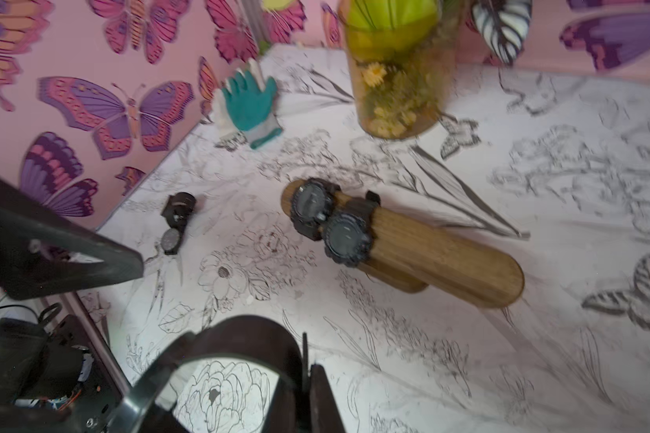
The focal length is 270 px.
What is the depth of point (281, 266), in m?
0.39
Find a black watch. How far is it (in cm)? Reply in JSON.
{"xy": [348, 241], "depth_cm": 27.3}
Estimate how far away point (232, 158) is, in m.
0.54
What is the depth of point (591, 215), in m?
0.30
